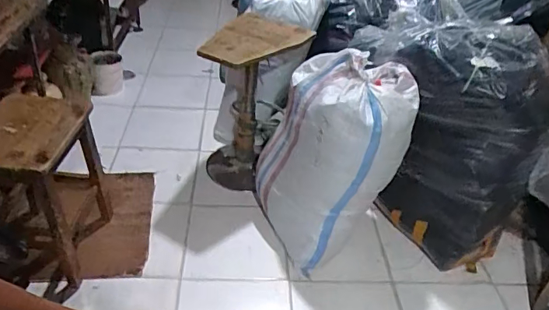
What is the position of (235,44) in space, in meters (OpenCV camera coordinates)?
(-0.163, -0.460, 1.945)

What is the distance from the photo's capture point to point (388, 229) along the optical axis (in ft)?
6.59

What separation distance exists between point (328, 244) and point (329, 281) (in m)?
0.14

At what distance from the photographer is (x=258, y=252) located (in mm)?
1879

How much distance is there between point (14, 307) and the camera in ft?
1.60

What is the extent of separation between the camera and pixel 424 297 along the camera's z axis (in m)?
1.84

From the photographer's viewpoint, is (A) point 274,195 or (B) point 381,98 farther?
(A) point 274,195

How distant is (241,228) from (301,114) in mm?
627

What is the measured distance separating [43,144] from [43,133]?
0.138ft

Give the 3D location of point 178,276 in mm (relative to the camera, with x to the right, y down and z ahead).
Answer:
(-364, 462, 1778)

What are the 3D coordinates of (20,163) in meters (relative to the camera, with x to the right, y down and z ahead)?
(-0.766, 0.025, 1.414)

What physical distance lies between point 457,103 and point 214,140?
4.851ft

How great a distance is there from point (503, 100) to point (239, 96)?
51.88 inches

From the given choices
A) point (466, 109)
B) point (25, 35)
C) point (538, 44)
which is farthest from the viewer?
point (25, 35)

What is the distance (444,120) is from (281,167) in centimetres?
66.8

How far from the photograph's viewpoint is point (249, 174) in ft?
7.36

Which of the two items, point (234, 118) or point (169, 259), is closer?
point (169, 259)

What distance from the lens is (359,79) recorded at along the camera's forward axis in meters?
1.77

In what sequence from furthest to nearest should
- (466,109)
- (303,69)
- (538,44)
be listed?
1. (303,69)
2. (466,109)
3. (538,44)

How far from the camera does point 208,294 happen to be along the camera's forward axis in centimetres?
175.5

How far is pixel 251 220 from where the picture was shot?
2.08 metres

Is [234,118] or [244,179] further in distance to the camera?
[234,118]

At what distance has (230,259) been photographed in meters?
1.85
